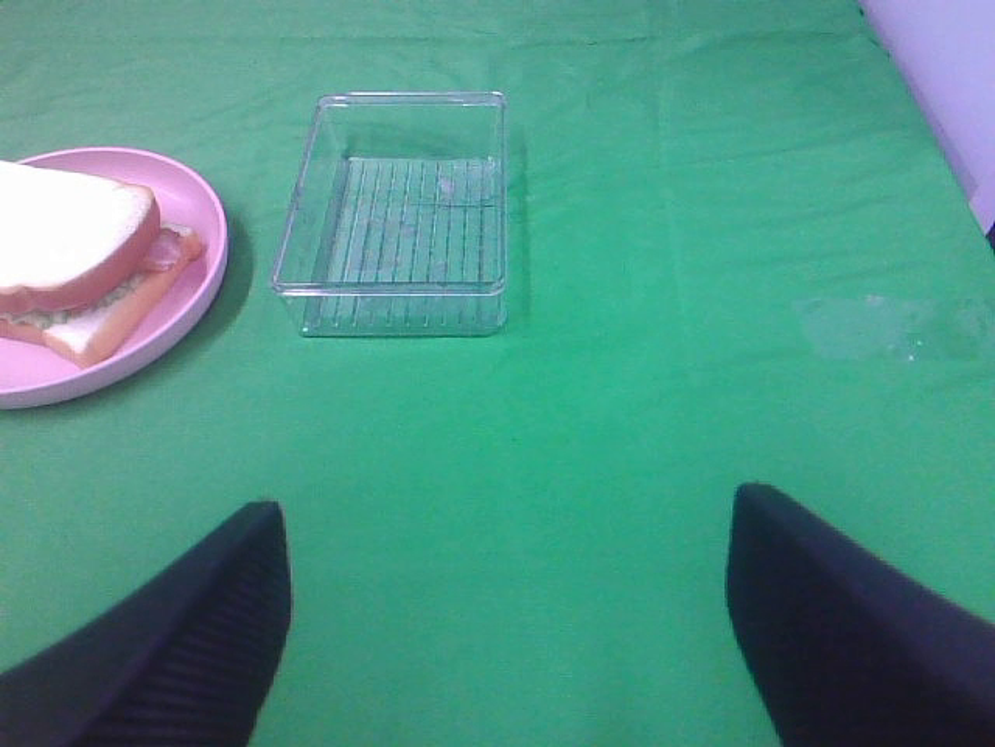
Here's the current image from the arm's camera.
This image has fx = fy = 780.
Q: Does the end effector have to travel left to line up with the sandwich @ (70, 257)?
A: yes
